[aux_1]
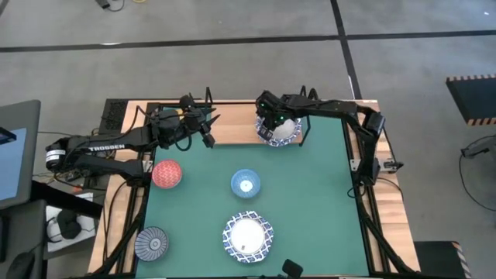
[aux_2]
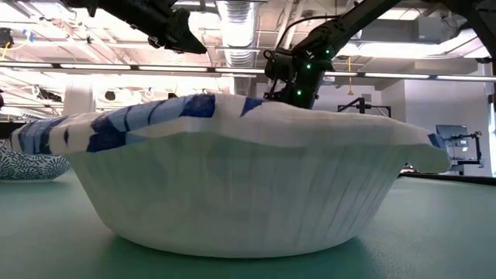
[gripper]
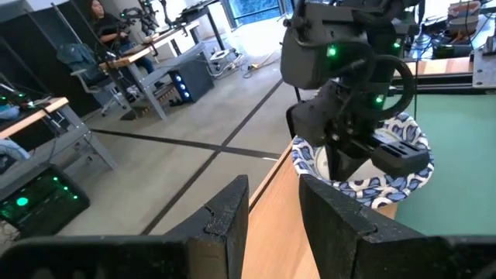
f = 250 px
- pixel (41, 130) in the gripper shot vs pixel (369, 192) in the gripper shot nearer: pixel (369, 192) in the gripper shot
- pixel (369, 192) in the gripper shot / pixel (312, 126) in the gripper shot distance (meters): 0.10
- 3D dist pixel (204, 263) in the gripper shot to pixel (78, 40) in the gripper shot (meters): 4.83
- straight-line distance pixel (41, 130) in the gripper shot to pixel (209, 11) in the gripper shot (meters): 2.56
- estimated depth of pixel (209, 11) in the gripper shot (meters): 3.58
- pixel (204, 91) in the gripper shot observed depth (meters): 3.37
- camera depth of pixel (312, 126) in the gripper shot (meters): 0.28
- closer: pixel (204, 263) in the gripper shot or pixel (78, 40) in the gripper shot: pixel (204, 263) in the gripper shot
